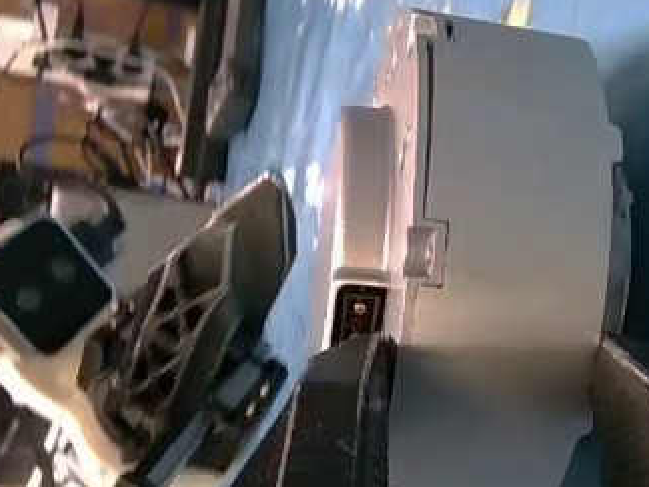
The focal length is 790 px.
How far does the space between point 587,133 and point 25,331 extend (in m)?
0.204

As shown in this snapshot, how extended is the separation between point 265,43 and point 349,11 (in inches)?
11.86

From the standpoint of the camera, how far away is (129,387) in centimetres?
24.2

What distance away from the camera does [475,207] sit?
0.097m

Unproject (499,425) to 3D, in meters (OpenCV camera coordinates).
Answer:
(0.023, 0.024, 0.100)

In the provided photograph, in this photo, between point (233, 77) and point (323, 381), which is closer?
point (323, 381)

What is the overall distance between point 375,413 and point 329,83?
39.0 cm

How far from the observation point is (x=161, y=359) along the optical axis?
0.237m

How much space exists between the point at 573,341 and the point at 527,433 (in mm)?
14

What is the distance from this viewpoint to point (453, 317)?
0.313ft

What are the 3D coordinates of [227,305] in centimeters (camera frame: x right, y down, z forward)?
(-2.7, 1.8, 22.6)

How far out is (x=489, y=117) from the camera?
0.103 meters

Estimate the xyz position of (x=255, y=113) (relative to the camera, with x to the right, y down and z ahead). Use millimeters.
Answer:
(-59, -115, 722)

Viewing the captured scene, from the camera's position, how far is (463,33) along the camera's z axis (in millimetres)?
113

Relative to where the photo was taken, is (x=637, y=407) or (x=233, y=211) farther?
(x=233, y=211)

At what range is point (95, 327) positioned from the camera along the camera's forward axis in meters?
0.266

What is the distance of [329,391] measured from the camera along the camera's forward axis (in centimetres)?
8.2

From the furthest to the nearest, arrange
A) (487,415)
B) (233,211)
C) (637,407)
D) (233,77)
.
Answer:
(233,77)
(233,211)
(487,415)
(637,407)

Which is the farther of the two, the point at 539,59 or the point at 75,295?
the point at 75,295

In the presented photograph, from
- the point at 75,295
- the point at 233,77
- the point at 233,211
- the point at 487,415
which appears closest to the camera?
the point at 487,415

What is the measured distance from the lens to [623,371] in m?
0.085

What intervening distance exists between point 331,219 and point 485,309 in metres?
0.034
